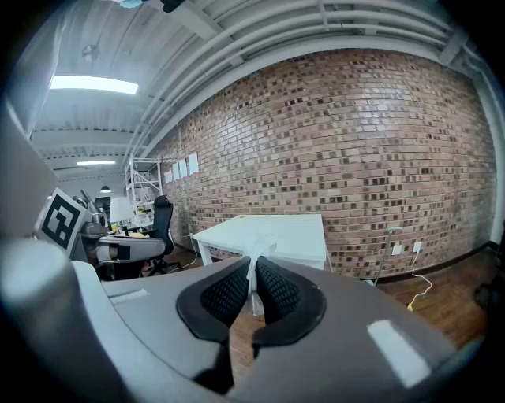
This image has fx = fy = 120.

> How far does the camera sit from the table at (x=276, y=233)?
About 662 mm.
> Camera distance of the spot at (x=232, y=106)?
Depth: 1169 mm.
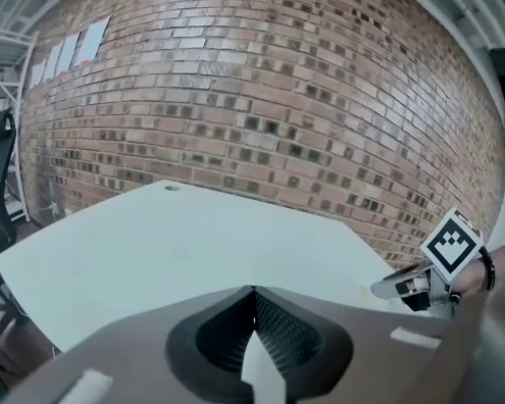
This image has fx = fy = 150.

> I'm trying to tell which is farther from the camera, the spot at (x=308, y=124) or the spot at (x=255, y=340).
the spot at (x=308, y=124)
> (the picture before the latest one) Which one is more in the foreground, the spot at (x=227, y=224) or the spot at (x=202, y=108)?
The spot at (x=227, y=224) is nearer.
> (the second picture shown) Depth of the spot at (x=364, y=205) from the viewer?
626 mm from the camera.
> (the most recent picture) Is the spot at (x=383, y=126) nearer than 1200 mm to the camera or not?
yes
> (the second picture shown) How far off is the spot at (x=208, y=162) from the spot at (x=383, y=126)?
My estimate is 776 mm.
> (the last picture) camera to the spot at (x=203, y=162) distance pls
589 mm, roughly.
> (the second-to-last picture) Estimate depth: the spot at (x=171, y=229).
The spot at (x=171, y=229) sits about 2210 mm away.
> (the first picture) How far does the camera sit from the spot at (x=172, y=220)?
Estimated at 2121 mm.
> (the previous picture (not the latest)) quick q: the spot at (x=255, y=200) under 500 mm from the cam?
no
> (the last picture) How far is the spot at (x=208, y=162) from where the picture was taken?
589 mm, roughly.
